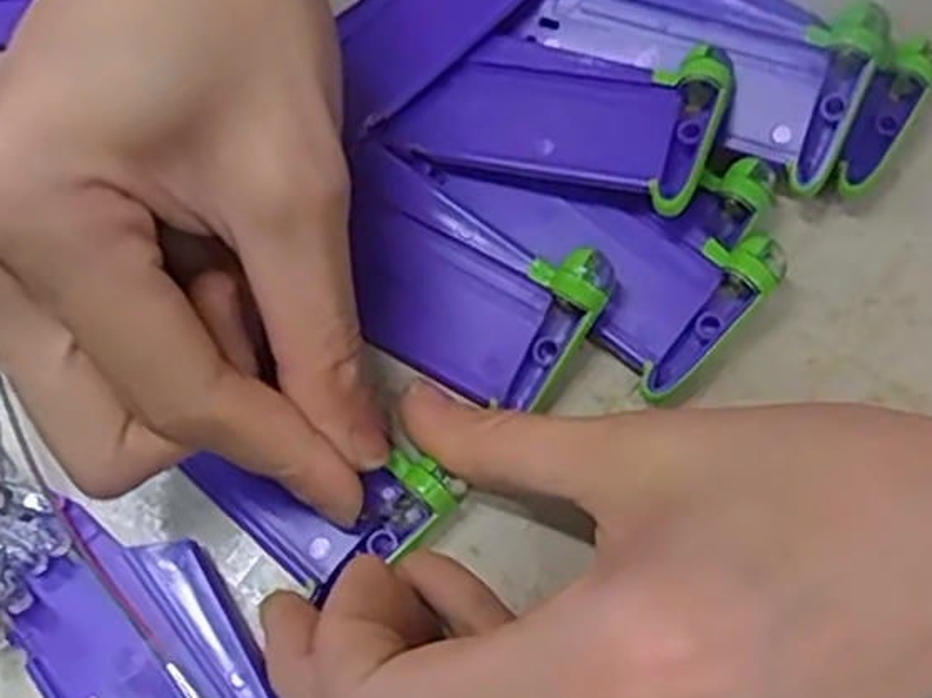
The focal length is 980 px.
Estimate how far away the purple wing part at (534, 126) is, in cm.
22.6
